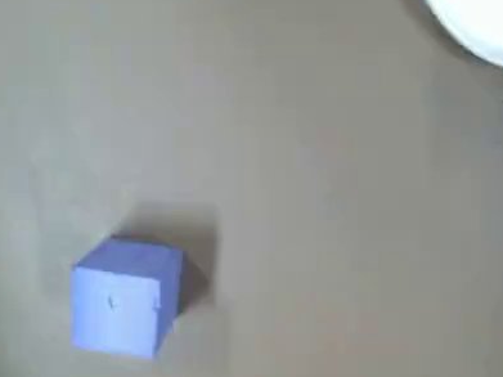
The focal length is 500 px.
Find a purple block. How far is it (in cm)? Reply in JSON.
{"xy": [125, 285], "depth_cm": 32.3}
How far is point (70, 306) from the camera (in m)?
0.393
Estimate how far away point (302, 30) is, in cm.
32.9
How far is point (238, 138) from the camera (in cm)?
35.1
